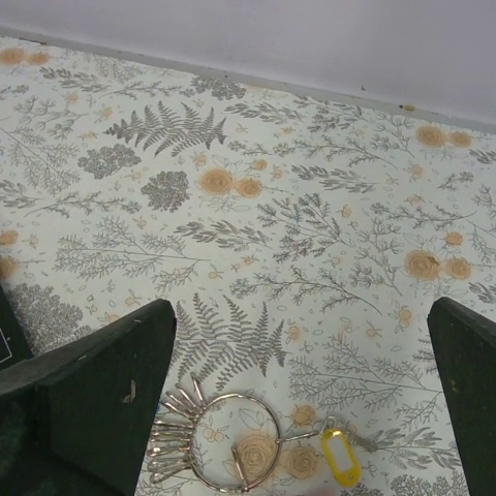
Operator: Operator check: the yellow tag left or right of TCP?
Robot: right
